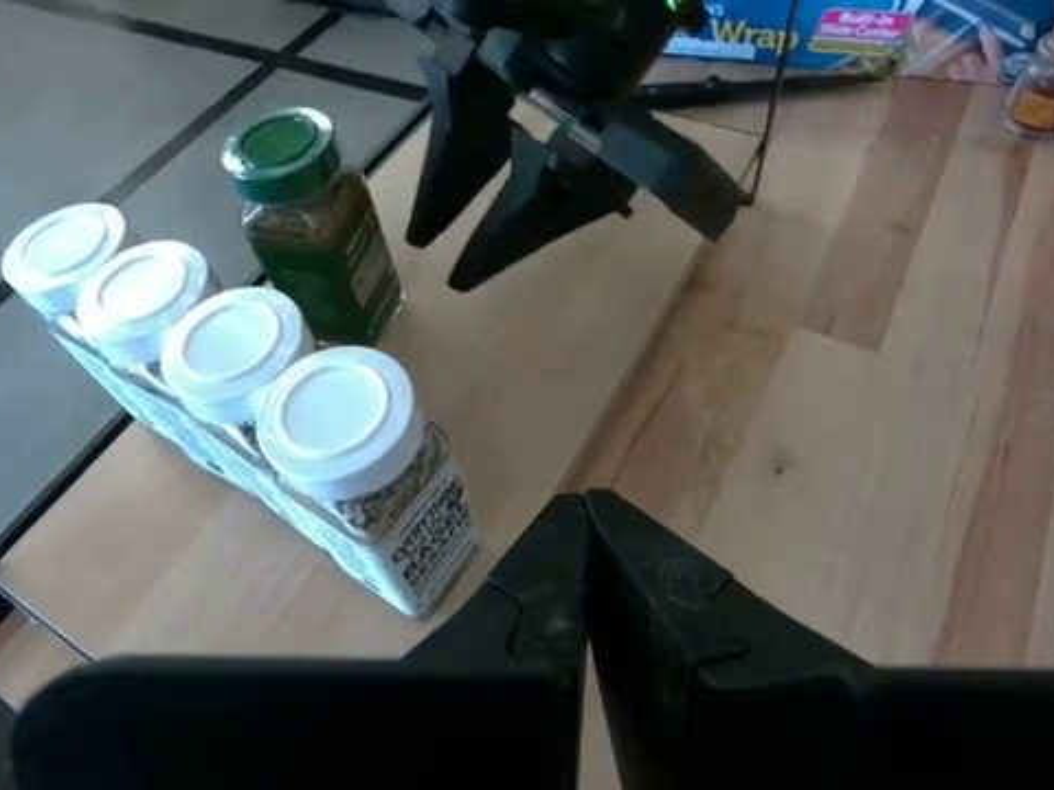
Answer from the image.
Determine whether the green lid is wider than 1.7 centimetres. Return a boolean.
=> True
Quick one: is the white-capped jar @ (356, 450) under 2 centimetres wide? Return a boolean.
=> False
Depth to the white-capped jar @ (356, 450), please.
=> ~18.8 centimetres.
